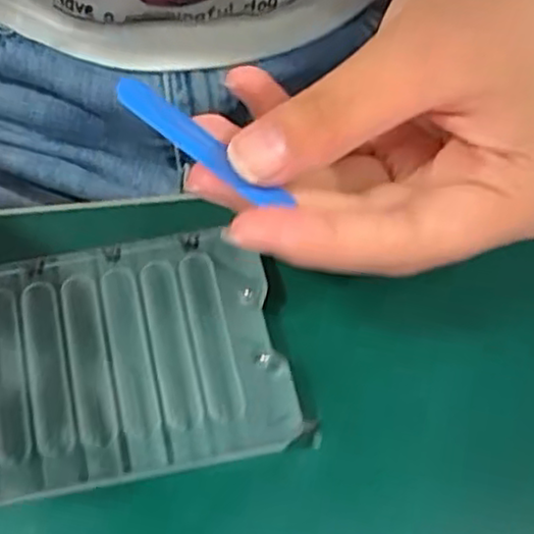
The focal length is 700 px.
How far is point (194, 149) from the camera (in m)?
0.163
